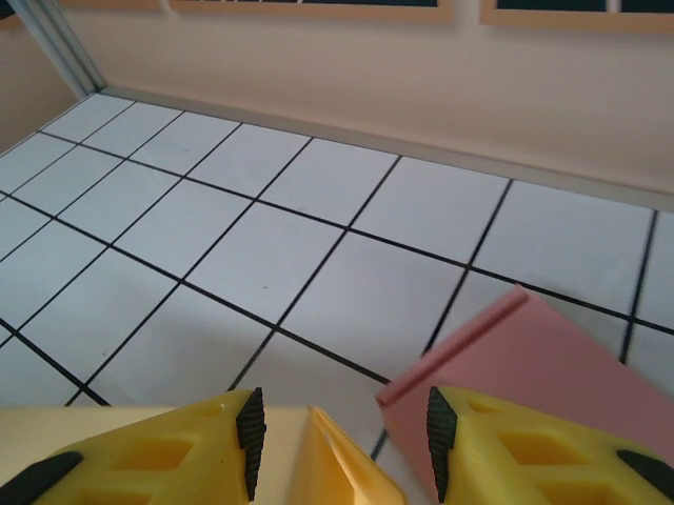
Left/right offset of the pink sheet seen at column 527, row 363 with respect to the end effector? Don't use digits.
right by nine centimetres
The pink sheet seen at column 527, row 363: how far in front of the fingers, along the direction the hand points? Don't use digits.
nine centimetres
